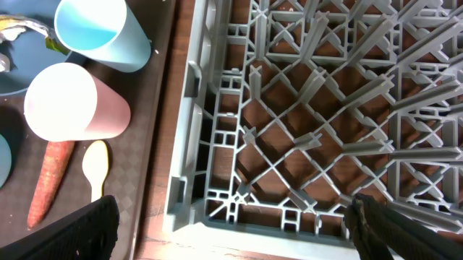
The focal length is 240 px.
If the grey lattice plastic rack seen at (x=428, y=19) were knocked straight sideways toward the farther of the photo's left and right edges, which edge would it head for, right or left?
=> left
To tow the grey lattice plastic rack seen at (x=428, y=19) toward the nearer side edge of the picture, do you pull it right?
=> yes
